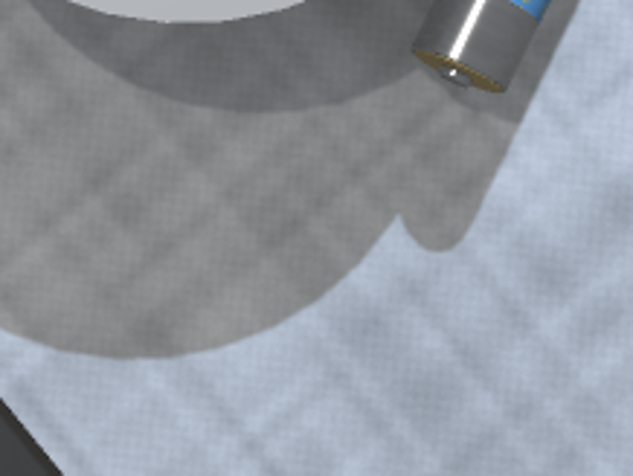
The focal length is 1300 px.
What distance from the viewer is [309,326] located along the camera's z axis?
0.189 m

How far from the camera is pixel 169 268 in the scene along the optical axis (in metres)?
0.186

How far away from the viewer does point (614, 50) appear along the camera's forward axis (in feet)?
0.625

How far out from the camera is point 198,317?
7.37 inches

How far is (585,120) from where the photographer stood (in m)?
0.191
